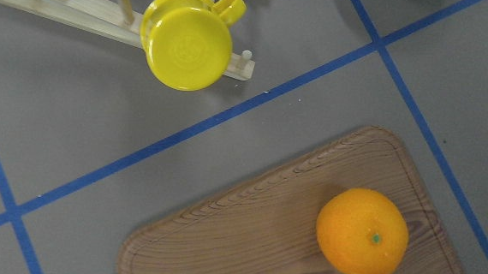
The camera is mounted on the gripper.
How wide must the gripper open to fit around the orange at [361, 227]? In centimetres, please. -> The orange at [361, 227]: about 7.3 cm.
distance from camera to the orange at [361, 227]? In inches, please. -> Somewhere near 12.9 in.
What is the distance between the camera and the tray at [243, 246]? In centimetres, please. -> It's about 36.7 cm away.
